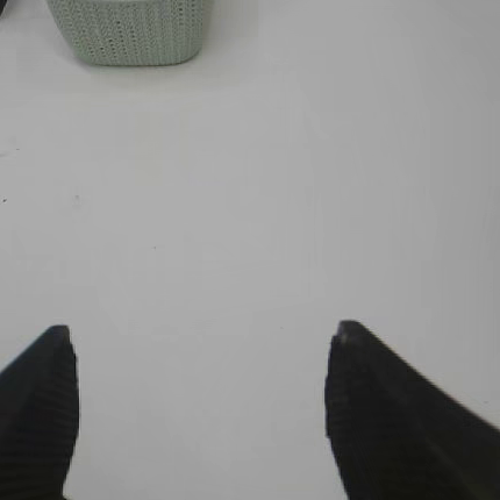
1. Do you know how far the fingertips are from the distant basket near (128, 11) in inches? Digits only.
16.0
